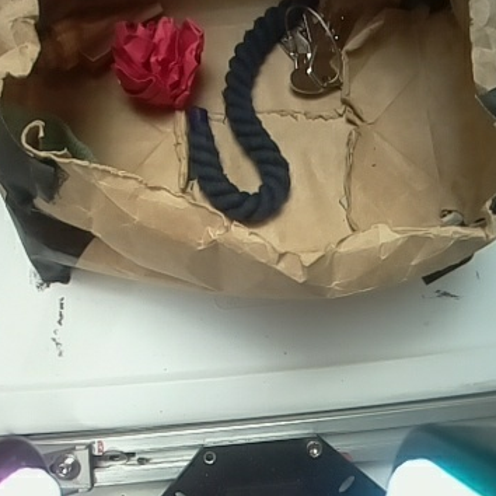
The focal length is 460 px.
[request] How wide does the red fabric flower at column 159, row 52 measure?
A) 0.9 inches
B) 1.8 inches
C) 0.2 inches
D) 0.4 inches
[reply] B)
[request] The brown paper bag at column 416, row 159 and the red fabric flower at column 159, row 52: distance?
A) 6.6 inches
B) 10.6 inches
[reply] A)
